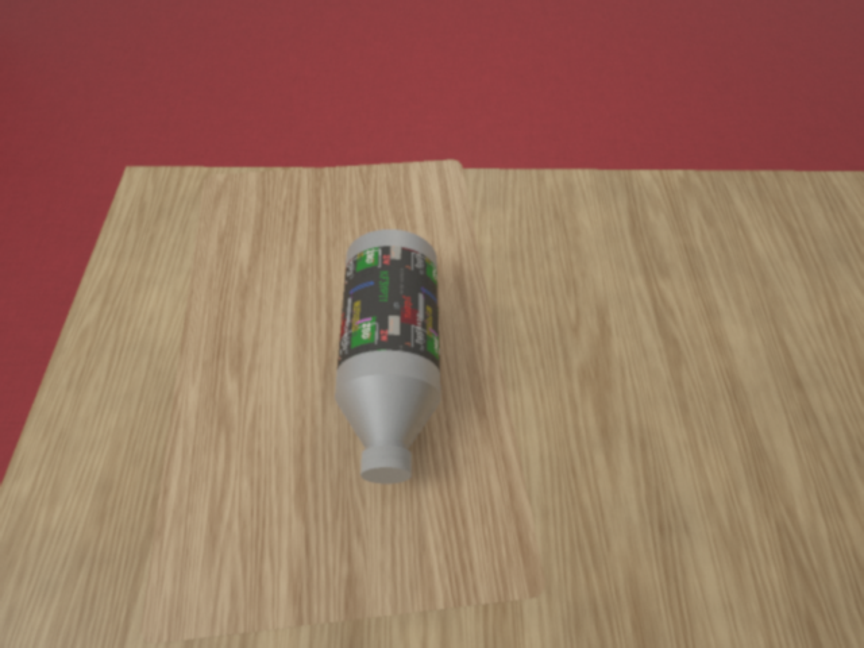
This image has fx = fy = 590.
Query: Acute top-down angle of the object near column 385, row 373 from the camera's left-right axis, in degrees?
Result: About 89°.
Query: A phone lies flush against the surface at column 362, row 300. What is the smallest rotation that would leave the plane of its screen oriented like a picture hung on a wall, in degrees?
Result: About 60°.
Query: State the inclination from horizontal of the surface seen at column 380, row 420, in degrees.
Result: About 34°.
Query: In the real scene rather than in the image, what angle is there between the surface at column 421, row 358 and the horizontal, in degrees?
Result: About 41°.
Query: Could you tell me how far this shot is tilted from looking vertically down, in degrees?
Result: About 33°.
